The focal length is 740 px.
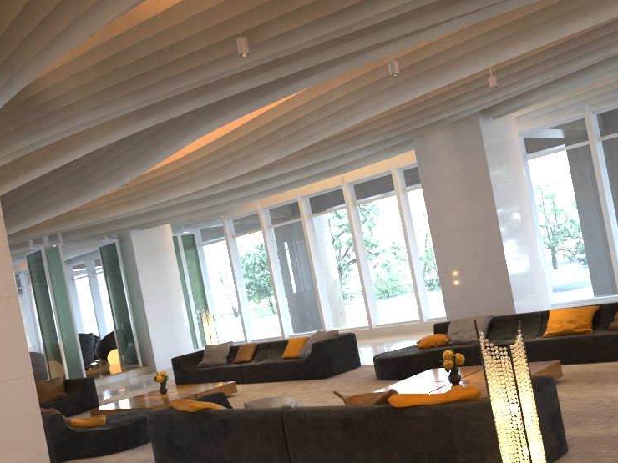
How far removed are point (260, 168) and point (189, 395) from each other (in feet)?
15.0

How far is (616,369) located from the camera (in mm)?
7894

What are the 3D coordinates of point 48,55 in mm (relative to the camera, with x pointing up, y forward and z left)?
(1305, 5551, 1939)

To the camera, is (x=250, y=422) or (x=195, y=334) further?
(x=195, y=334)

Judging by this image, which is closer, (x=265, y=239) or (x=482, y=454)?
(x=482, y=454)

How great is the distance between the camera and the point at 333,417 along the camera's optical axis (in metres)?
5.43

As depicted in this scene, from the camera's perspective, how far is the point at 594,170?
1330cm

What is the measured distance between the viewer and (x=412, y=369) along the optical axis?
968 cm

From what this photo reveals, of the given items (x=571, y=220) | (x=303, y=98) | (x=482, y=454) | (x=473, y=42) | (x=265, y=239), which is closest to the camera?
(x=482, y=454)

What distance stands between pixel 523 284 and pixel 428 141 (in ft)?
9.18

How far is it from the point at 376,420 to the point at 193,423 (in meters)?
2.07

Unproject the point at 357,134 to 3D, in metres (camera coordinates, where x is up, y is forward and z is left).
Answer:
(1.55, 12.04, -0.78)

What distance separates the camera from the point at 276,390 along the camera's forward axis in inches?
433

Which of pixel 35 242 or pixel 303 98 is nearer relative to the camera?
pixel 303 98

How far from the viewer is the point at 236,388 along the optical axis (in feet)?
36.7

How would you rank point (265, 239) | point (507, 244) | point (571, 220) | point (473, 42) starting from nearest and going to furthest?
1. point (473, 42)
2. point (507, 244)
3. point (571, 220)
4. point (265, 239)

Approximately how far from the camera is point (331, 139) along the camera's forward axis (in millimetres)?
12302

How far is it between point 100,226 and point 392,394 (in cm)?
1291

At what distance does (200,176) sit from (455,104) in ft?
15.4

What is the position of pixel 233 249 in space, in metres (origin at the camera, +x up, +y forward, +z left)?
(-0.49, 19.42, 1.99)

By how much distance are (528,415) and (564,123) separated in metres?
10.7

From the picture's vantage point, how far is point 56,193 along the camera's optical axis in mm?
12382

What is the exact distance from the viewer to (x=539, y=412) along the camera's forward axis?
196 inches
